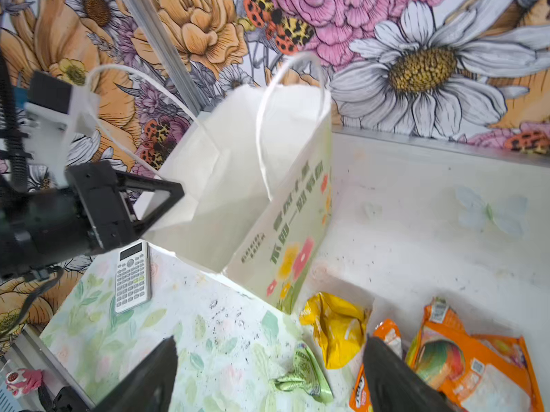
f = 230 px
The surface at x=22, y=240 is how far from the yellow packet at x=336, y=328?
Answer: around 0.323 m
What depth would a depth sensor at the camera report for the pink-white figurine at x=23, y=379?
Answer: around 0.421 m
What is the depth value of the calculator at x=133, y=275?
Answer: around 0.508 m
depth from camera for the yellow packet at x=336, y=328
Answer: around 0.302 m
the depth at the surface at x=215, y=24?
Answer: around 0.553 m
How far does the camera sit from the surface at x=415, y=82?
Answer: around 0.455 m
